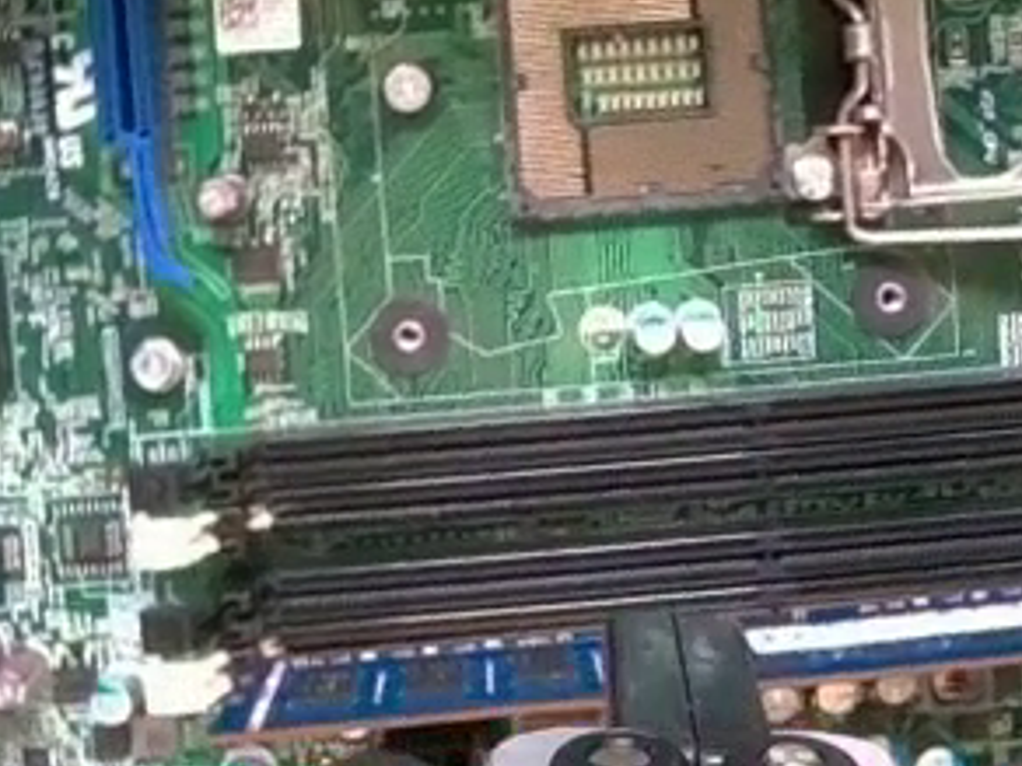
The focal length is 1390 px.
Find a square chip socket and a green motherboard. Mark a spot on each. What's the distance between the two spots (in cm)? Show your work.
Square chip socket: at (642, 71), depth ≈ 21.4 cm
Green motherboard: at (334, 183), depth ≈ 21.4 cm
Difference across the image ≈ 5.1 cm
Depth difference = 21.4 − 21.4 = 0.0 cm
Total distance = √(difference across the image² + depth difference²) = √(5.1² + 0.0²) = 5.1 cm
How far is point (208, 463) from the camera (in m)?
0.199
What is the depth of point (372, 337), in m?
0.214
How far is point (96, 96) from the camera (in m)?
0.211
